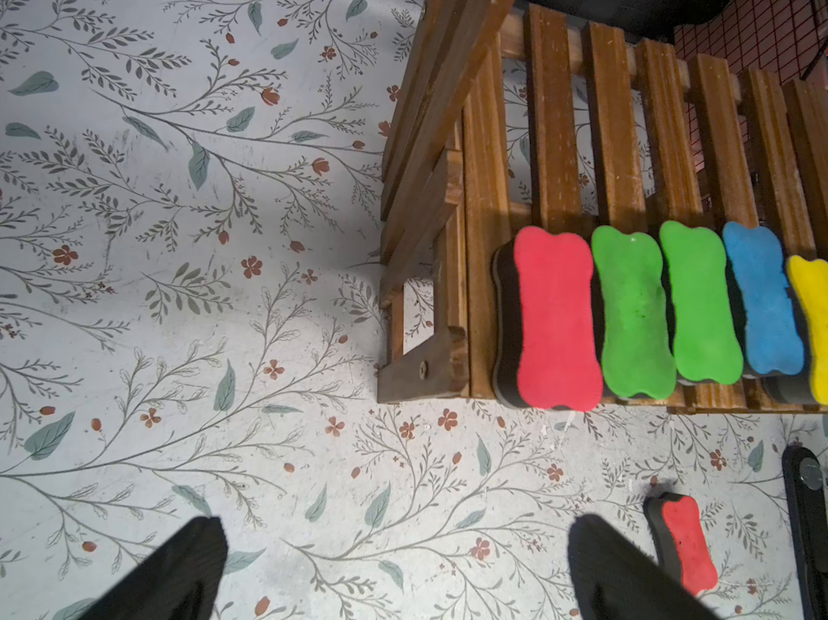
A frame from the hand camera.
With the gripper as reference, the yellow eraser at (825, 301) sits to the right.
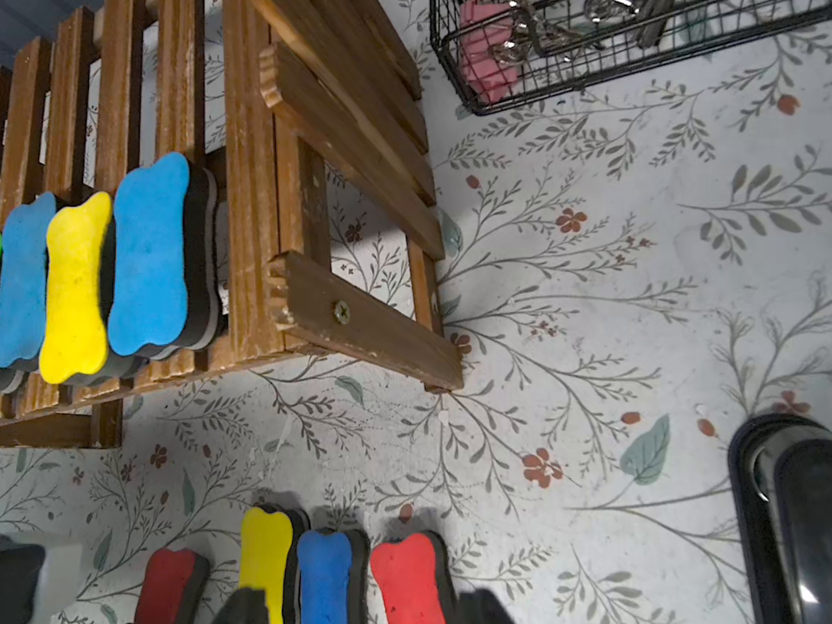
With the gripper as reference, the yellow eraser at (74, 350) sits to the left.
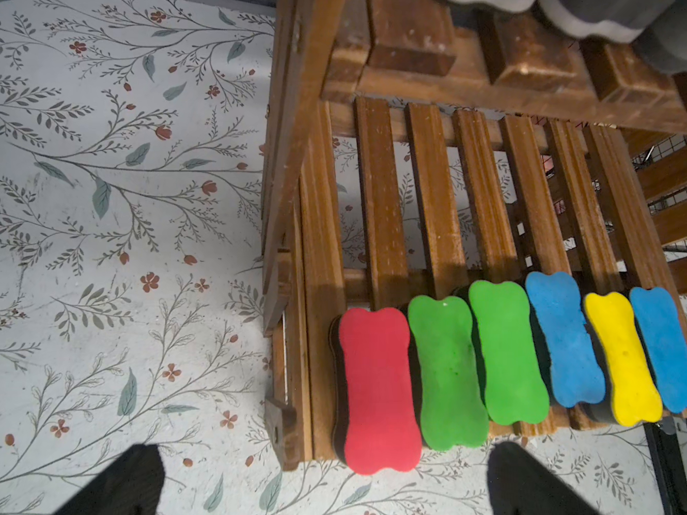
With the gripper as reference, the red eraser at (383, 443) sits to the right.
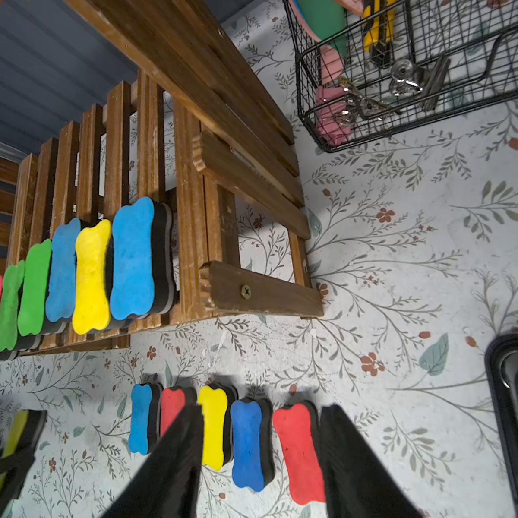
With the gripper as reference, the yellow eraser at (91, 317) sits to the left.
